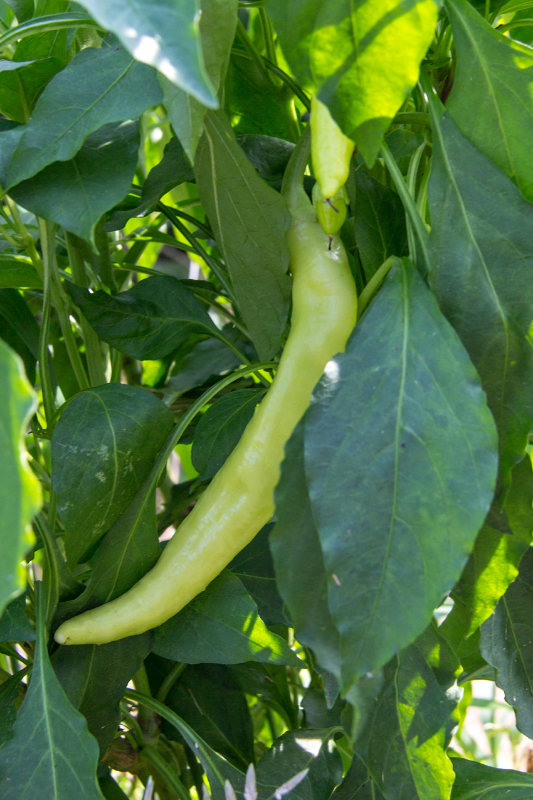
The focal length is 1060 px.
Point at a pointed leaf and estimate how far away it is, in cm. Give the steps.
Pixel: (401, 464)
Endpoints: (379, 666), (414, 269)
Apparent size = √((414 − 379)² + (666 − 269)²) = 399 px
Actual size ≈ 12.5 cm
Depth = focal length × actual size / apparent size = 1060 × 12.5 / 399 = 33.2 cm
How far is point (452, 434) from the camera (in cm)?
33.6
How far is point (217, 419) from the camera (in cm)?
46.5
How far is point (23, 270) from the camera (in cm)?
48.4
